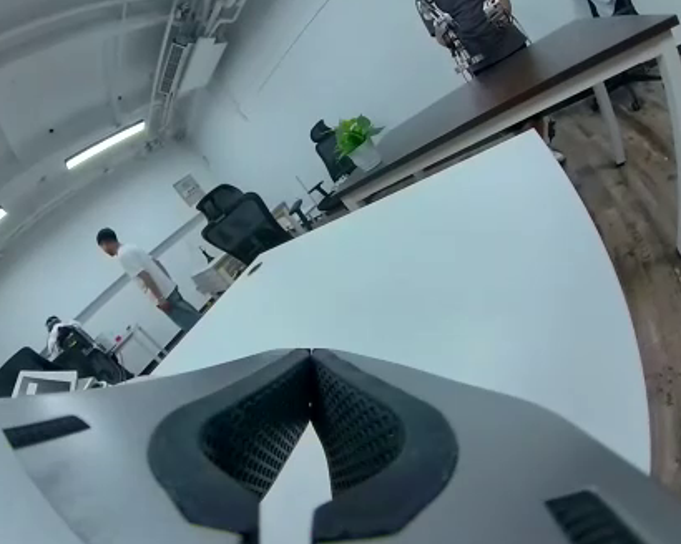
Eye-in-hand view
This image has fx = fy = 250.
Q1. Camera distance of the spot at 241,342? Use a full sentence.
A1. From the viewpoint of this photo, the spot at 241,342 is 0.43 m away.

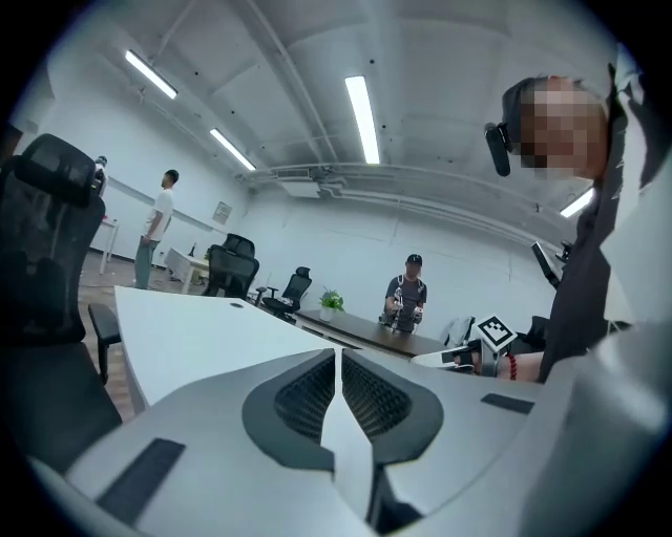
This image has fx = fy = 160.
Q2. Camera distance of the spot at 358,286? Use a full sentence.
A2. From the viewpoint of this photo, the spot at 358,286 is 2.84 m away.

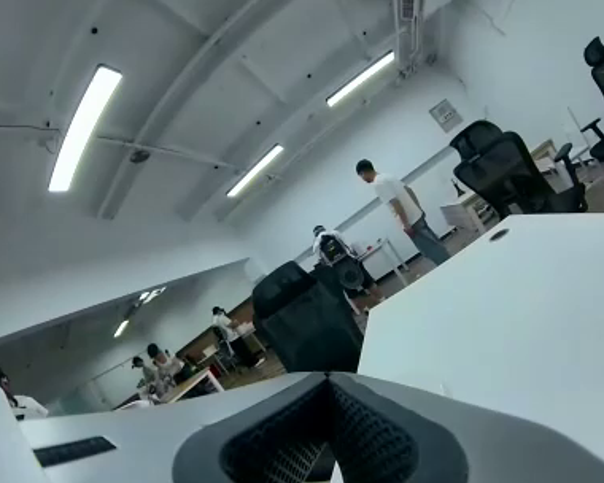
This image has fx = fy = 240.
Q3. Camera distance of the spot at 209,78? Use a full sentence.
A3. From the viewpoint of this photo, the spot at 209,78 is 2.32 m away.

